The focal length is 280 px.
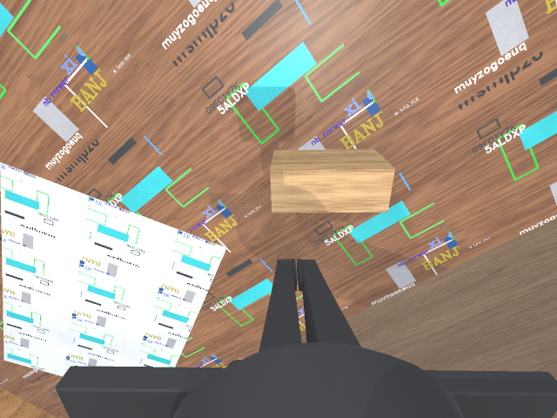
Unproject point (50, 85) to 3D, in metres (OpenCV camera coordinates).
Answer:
(-0.175, -0.094, 0.214)

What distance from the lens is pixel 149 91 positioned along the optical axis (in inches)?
8.41

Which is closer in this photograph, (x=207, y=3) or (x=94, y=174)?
(x=207, y=3)

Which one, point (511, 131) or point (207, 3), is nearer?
point (207, 3)

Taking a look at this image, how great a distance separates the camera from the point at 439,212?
0.820 feet

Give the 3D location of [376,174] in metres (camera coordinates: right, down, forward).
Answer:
(0.064, -0.023, 0.184)

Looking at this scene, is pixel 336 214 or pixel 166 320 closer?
pixel 336 214

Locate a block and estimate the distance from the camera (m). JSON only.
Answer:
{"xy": [330, 181], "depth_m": 0.187}

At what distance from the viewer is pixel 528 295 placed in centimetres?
106.5

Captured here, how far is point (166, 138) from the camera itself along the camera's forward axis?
9.03 inches

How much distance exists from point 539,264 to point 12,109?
1410 millimetres

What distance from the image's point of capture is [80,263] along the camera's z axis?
0.955ft

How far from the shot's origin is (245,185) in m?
0.245

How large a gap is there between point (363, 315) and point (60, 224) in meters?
1.119

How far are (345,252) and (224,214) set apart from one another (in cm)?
12.2

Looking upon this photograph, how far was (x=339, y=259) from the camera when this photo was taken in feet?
0.909

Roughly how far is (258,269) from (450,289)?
106.0cm

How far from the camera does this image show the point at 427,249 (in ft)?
0.878
